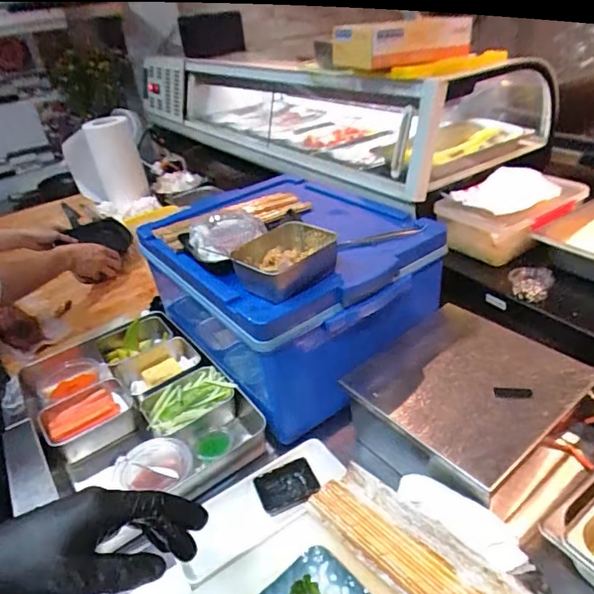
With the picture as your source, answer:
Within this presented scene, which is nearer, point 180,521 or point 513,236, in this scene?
point 180,521

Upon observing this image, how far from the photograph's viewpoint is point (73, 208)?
5.305 ft

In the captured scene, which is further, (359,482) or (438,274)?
(438,274)

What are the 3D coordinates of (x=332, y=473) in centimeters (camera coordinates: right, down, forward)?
(5.2, 25.6, 69.4)

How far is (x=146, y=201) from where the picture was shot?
1554 mm

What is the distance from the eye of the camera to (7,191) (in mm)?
1831

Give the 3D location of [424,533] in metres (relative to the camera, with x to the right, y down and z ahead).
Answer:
(0.148, 0.274, 0.553)

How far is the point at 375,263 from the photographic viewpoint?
0.687 m

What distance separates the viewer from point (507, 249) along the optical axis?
2.719ft

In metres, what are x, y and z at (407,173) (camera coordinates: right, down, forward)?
(0.206, -0.230, 0.891)

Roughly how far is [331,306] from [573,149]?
2.356 meters

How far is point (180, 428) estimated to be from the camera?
0.734 metres

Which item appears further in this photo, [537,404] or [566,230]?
[566,230]

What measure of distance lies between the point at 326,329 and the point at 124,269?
679mm

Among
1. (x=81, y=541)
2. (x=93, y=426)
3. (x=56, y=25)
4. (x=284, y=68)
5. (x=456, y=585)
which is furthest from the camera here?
(x=56, y=25)

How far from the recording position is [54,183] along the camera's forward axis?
1794 mm

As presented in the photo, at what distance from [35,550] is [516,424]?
49.8cm

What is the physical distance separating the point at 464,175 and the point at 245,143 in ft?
1.970

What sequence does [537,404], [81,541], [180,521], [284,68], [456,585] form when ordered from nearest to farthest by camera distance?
[81,541], [180,521], [456,585], [537,404], [284,68]

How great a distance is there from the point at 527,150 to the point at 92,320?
1019 mm

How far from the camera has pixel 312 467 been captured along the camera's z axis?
70.2cm

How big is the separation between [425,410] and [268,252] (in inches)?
11.96

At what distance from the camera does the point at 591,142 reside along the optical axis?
2391 millimetres
